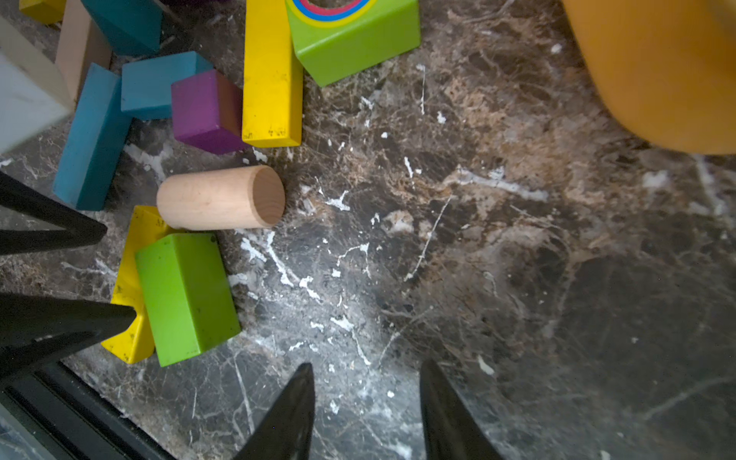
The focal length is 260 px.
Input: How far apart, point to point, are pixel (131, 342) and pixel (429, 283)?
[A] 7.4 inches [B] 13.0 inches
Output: [A]
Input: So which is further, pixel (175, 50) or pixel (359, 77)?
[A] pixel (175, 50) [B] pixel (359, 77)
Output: [A]
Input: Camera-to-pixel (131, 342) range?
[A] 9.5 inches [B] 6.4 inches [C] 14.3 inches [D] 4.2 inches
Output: [B]
